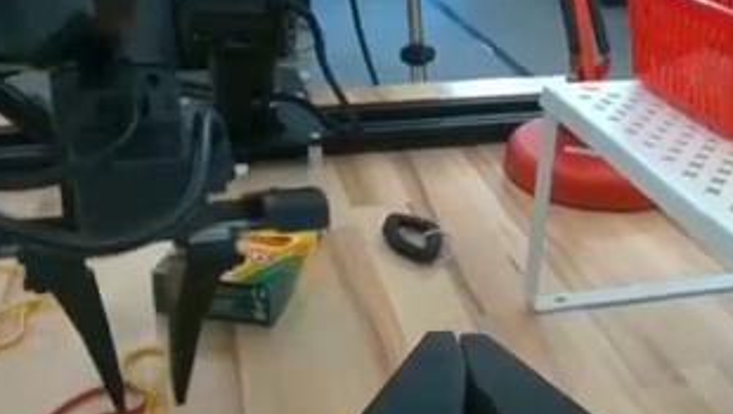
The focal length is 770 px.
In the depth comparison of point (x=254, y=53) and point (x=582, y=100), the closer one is point (x=582, y=100).
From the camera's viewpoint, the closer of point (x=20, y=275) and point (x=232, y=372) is point (x=232, y=372).
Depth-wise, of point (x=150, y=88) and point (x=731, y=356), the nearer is point (x=150, y=88).
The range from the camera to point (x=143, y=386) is 395 mm.
